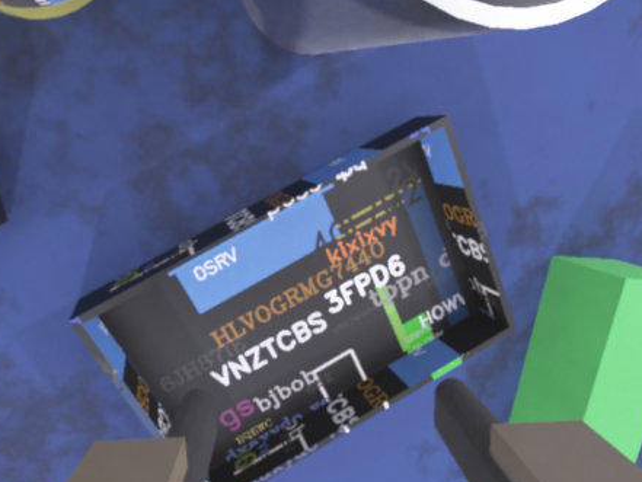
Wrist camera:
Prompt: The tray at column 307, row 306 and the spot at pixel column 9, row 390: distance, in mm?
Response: 125 mm

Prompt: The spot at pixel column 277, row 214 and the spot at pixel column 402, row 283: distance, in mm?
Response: 77 mm

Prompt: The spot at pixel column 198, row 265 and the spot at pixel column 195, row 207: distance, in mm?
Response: 23 mm

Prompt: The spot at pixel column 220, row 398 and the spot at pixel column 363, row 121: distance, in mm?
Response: 133 mm

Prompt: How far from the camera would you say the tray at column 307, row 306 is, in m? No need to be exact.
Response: 0.21 m

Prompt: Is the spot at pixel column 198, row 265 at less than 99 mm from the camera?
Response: no

